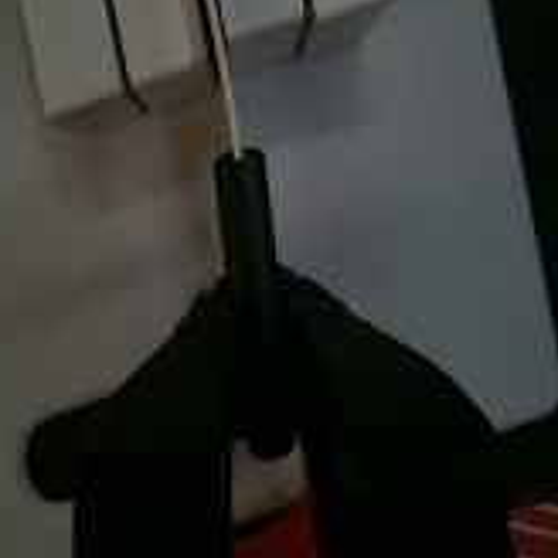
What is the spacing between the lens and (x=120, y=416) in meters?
0.082

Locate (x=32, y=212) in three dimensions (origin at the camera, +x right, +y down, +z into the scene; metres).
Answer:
(-0.082, -0.016, 0.171)

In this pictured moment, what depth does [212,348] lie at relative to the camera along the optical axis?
10.0 cm

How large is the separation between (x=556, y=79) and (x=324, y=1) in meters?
0.096

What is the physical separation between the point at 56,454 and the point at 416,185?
5.40 inches

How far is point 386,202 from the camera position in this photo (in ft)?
0.582

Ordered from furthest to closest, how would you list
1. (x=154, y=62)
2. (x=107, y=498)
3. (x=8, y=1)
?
1. (x=8, y=1)
2. (x=154, y=62)
3. (x=107, y=498)

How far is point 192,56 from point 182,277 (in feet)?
0.205

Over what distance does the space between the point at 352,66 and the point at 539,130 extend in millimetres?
64

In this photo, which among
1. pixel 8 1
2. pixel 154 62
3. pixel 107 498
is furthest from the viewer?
pixel 8 1

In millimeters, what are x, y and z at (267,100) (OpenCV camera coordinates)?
(-4, -44, 173)

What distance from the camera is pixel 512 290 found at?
0.182 meters

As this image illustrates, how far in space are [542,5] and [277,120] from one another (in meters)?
0.091

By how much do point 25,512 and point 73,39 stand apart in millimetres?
120

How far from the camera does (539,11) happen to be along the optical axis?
177 millimetres

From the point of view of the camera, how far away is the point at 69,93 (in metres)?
0.129

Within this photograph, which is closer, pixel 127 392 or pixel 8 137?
pixel 127 392

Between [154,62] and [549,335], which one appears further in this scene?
[549,335]

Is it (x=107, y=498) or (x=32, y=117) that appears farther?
(x=32, y=117)

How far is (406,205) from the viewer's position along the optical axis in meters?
0.178

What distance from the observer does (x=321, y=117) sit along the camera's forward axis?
174mm

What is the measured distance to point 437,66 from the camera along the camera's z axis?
17.5 centimetres

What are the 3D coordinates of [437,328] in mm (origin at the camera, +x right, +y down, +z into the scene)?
(52, 12, 182)
